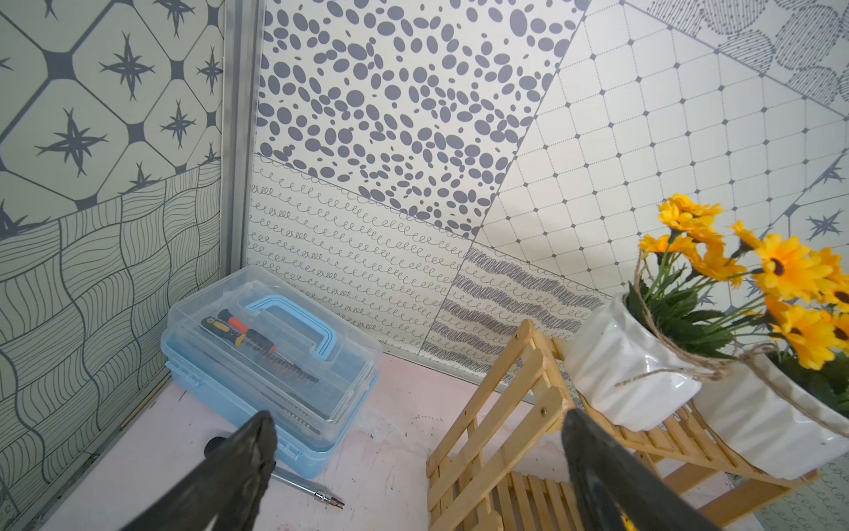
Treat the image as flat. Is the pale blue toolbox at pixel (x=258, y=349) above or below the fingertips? above
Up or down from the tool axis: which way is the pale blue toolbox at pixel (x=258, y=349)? down
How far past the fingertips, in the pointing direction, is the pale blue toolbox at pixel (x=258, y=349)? ~241 millimeters
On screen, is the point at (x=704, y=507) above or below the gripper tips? below
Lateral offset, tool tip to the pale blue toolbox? 214 millimeters to the left
